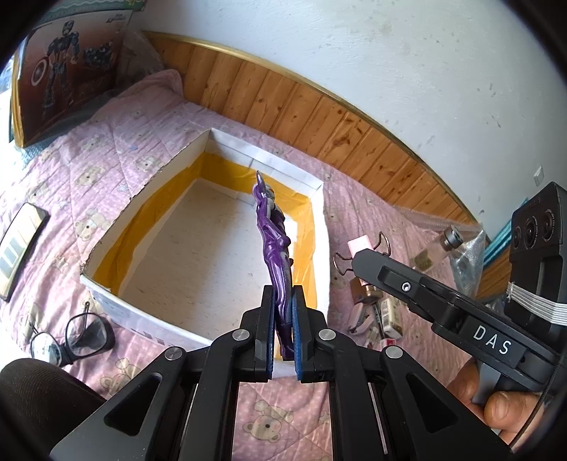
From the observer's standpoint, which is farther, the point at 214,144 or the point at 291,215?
the point at 291,215

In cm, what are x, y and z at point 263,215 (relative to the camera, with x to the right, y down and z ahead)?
(-1.1, -1.2, 13.6)

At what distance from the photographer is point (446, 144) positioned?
1.884 feet

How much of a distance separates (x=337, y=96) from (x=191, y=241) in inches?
23.28

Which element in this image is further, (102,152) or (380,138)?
(380,138)

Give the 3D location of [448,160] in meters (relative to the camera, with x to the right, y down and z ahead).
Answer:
(0.634, -0.284, 0.611)

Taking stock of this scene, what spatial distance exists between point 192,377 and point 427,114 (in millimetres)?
833

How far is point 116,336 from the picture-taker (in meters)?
0.190

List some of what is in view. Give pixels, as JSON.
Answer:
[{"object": "phone", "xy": [18, 248]}]

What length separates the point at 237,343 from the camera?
7.5cm

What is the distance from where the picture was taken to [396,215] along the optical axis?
2.501 feet

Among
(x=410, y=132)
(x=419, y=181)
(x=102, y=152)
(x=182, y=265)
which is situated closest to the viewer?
(x=182, y=265)

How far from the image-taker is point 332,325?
0.347 m

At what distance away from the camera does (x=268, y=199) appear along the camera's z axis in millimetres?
142

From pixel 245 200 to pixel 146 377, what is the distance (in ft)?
1.298

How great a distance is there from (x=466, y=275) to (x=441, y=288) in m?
1.145

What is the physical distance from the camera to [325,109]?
59.8 centimetres

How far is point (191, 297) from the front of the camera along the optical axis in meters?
0.274
